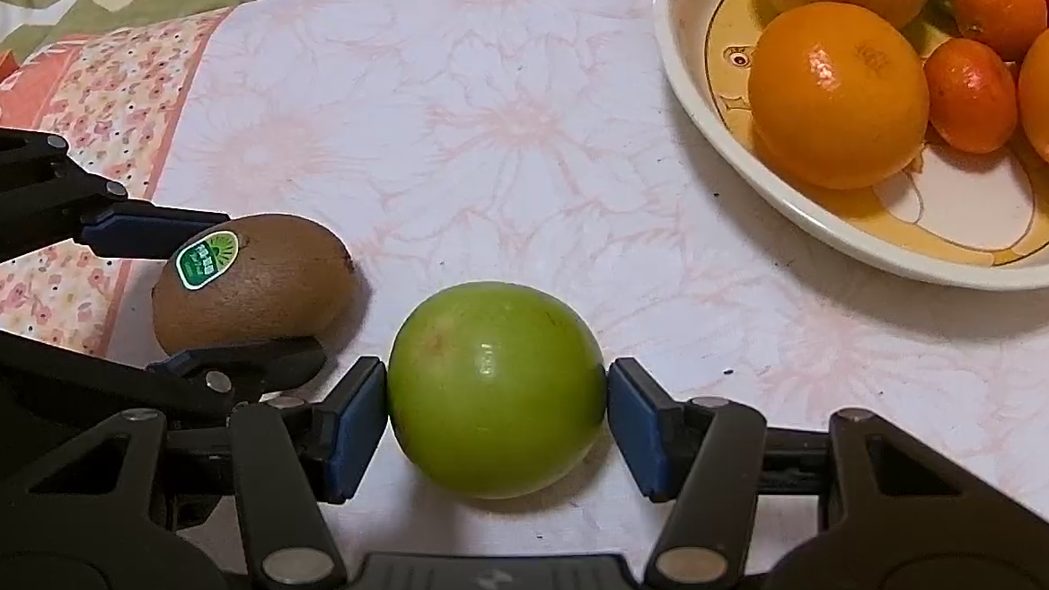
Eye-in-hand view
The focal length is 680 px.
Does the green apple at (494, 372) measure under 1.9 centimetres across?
No.
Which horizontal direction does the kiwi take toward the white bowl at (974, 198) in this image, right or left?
right
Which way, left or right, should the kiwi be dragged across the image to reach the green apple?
right
